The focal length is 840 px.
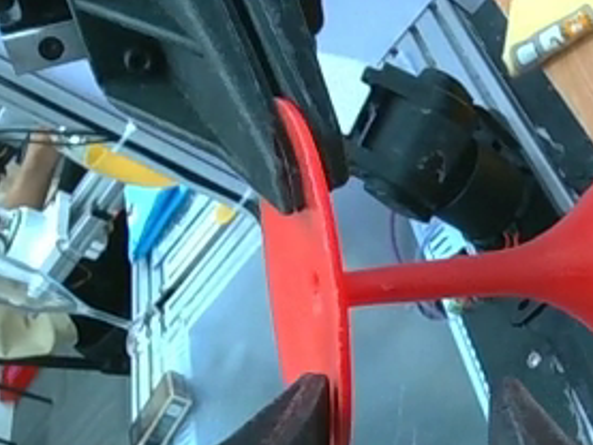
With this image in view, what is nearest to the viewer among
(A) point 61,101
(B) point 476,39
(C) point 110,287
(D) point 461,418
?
(D) point 461,418

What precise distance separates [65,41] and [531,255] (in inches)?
4.89

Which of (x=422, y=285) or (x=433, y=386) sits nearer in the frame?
(x=422, y=285)

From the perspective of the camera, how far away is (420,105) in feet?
1.693

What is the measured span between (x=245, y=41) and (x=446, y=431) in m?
0.455

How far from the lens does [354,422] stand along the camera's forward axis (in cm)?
65.4

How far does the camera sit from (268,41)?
0.161 meters

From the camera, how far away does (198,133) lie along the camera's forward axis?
0.190m

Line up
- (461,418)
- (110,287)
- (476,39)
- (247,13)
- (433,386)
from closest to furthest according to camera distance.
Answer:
(247,13)
(461,418)
(433,386)
(476,39)
(110,287)

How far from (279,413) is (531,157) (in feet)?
1.749

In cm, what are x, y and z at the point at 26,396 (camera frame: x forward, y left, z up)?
(431.4, 130.5, -86.7)

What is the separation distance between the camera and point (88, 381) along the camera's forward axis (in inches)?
144.88

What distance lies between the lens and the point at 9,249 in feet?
4.910

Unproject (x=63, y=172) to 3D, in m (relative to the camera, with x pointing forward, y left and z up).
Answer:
(1.634, 0.419, 0.088)

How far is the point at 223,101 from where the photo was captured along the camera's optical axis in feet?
0.563

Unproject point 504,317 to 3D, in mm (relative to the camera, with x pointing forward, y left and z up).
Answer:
(560, -143, -66)

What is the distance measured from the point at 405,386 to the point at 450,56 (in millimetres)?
324

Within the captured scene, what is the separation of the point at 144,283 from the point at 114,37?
99.3 centimetres

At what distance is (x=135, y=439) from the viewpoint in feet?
3.038

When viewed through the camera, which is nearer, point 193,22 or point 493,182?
point 193,22

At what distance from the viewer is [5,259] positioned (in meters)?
1.057

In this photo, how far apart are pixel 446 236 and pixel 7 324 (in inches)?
50.81
